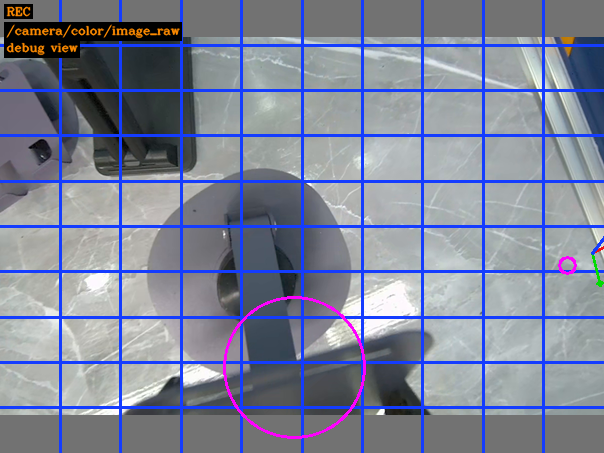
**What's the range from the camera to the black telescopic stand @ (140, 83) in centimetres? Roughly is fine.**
About 23cm.

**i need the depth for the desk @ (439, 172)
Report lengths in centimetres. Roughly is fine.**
About 24cm.

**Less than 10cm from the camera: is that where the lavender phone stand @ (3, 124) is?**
No.

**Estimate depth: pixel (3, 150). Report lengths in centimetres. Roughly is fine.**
About 22cm.

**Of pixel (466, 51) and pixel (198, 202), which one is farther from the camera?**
Pixel (466, 51).

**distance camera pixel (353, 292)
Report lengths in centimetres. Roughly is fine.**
About 25cm.

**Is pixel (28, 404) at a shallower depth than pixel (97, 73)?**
No.

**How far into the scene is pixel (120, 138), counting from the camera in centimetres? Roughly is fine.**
About 20cm.

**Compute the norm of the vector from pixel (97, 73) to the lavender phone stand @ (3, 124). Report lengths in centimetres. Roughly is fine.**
About 12cm.

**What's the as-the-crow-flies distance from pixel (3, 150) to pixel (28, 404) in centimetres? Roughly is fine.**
About 17cm.

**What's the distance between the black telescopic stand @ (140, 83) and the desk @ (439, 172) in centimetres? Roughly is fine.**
About 22cm.

